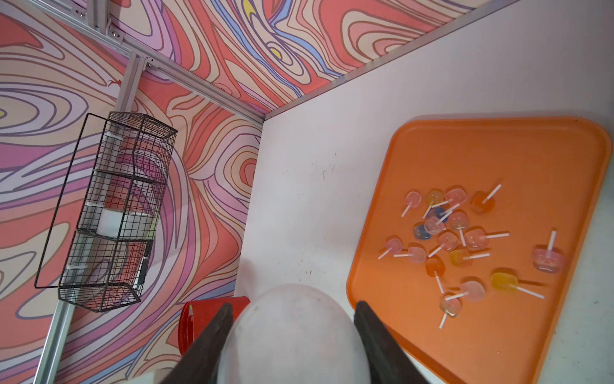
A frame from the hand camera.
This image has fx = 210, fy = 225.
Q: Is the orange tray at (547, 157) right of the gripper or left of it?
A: Confirmed: right.
